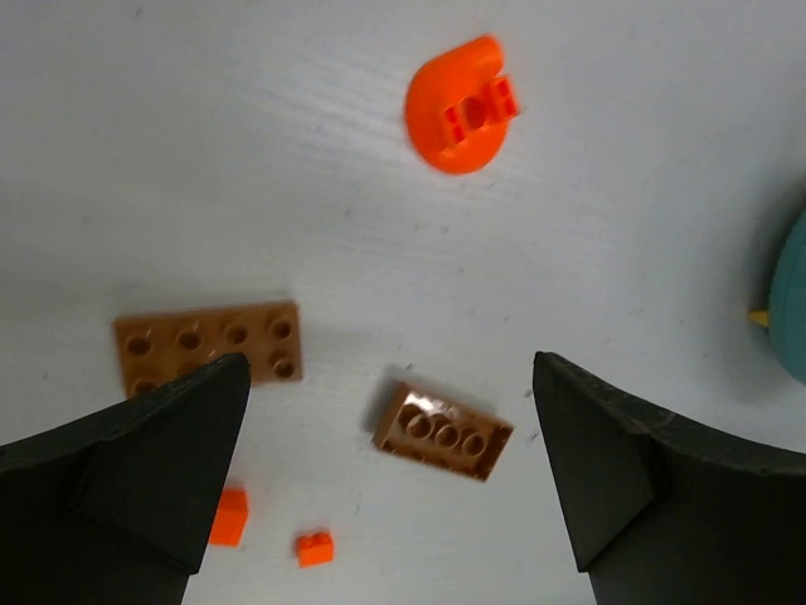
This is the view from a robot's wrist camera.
From the camera's angle, does the rounded orange lego at pixel 460,103 head right if it's pushed at the small orange brick at pixel 315,548? -> No
Reading the photo as a north-up map, which of the small orange brick at pixel 315,548 or the rounded orange lego at pixel 460,103 would you reach first when walking in from its southern edge? -> The small orange brick
Numbering the items starting from the image's left edge, which gets number 1, the rounded orange lego at pixel 460,103 or the small orange brick at pixel 315,548? -> The small orange brick
